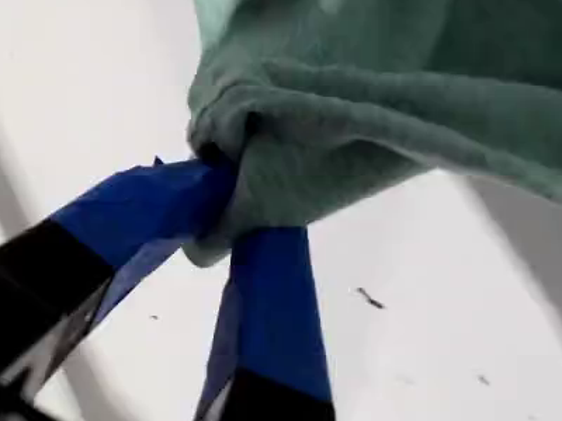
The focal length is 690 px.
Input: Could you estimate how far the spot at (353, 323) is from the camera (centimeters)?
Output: 26.7 centimeters
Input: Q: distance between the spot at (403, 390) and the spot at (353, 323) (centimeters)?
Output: 3.3 centimeters
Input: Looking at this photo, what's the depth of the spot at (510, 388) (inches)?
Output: 9.6 inches
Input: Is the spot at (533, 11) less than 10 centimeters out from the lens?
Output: no
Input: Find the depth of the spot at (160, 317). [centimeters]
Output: 32.2 centimeters
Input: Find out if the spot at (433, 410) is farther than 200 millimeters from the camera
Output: yes
